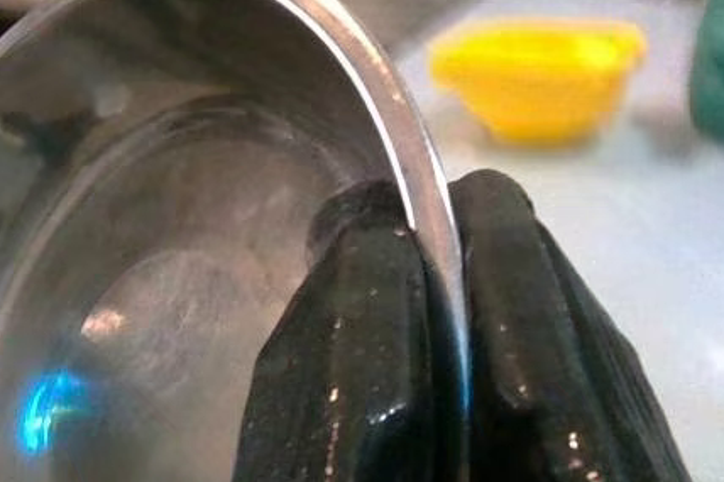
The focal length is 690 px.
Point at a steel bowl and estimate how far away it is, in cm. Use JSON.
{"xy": [82, 244], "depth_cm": 17.0}
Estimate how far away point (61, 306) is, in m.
0.17
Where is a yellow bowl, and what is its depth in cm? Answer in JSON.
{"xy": [564, 98], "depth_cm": 37.5}
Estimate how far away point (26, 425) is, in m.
0.16
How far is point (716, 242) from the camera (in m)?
0.32
